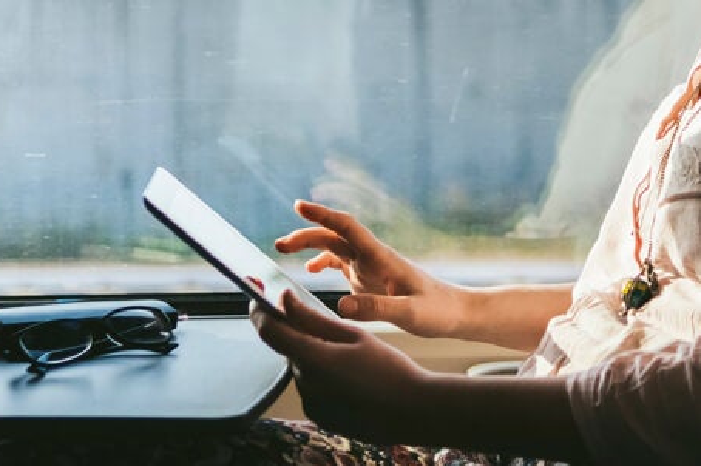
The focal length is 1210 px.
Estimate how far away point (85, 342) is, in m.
1.314
